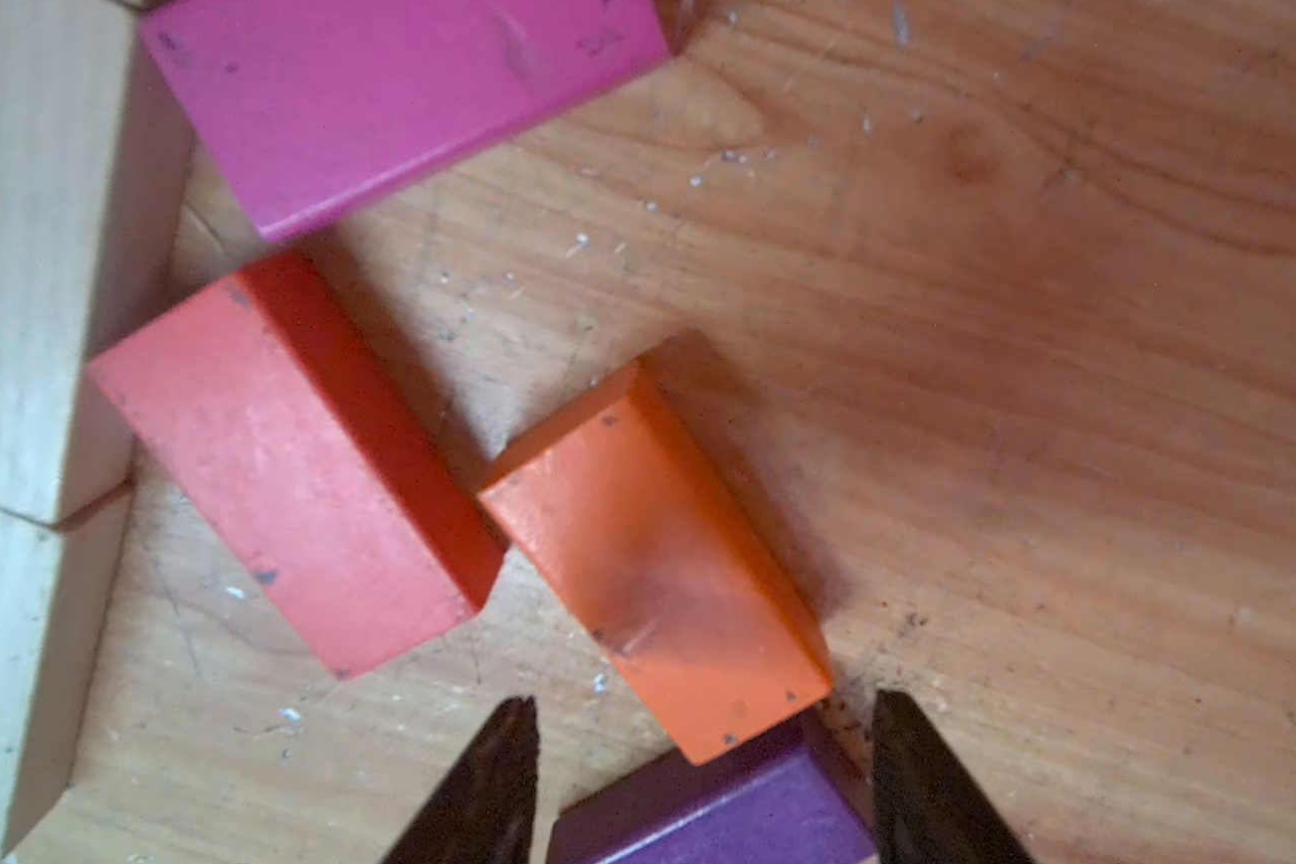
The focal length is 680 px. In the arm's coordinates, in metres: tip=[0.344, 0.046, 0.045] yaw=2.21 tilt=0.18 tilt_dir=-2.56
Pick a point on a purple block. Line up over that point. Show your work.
Purple block: at (704, 846)
Where the gripper would land: (711, 643)
Gap right in the image ~ -0.001 m
Gap up in the image ~ -0.044 m
Image right, in the arm's axes = (cos(yaw), sin(yaw)) = (cos(2.21), sin(2.21)) = (-0.597, 0.803)
Image up, in the arm's axes = (-sin(yaw), cos(yaw)) = (-0.803, -0.597)
Move = gap right * image right + gap up * image up = -0.001 * (-0.597, 0.803) + (-0.044) * (-0.803, -0.597) = (0.036, 0.025) m
Goal = tip + move = (0.344, 0.046) + (0.036, 0.025) = (0.380, 0.071) m
Distance to move = sqrt(0.036**2 + 0.025**2) = 0.044 m
Lined up before the move (within 0.02 m)? 0.044 >= 0.02, so no
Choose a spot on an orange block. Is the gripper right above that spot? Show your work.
Orange block: at (651, 556)
Where the gripper would land: (711, 643)
Gap right in the image ~ -0.010 m
Gap up in the image ~ 0.015 m
Image right, in the arm's axes = (cos(yaw), sin(yaw)) = (cos(2.21), sin(2.21)) = (-0.597, 0.803)
Image up, in the arm's axes = (-sin(yaw), cos(yaw)) = (-0.803, -0.597)
Move = gap right * image right + gap up * image up = -0.010 * (-0.597, 0.803) + 0.015 * (-0.803, -0.597) = (-0.006, -0.017) m
Goal = tip + move = (0.344, 0.046) + (-0.006, -0.017) = (0.338, 0.029) m
Distance to move = sqrt((-0.006)**2 + (-0.017)**2) = 0.018 m
Lined up (within 0.02 m)? 0.018 < 0.02, so yes
